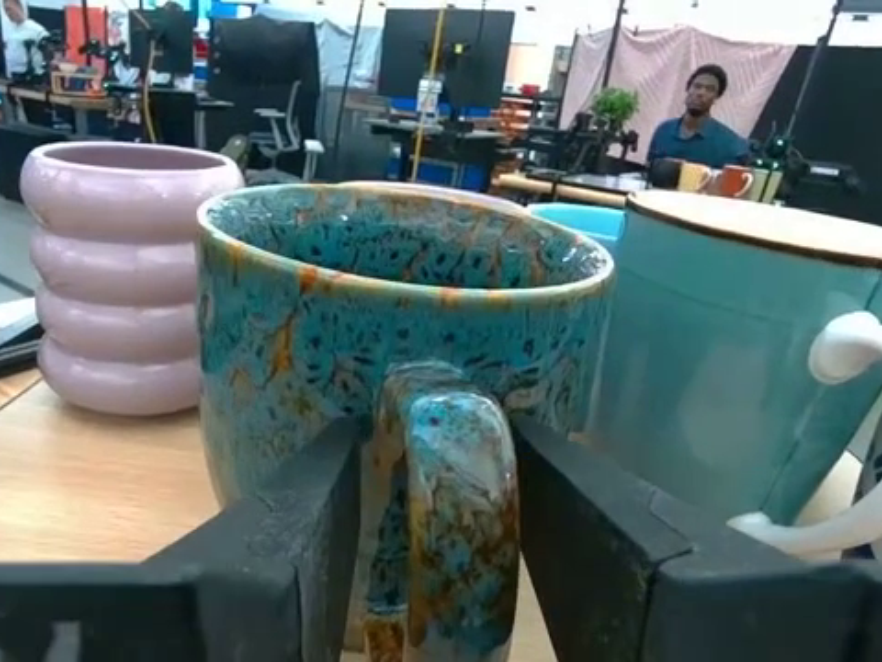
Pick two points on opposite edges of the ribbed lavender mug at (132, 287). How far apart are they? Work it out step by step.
True size ~ 12.4 cm
Edges: (132, 144), (132, 414)
Apparent size = 414 - 144 = 270 px
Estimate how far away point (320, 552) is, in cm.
6.9
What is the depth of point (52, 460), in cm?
22.8
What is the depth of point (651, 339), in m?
0.197
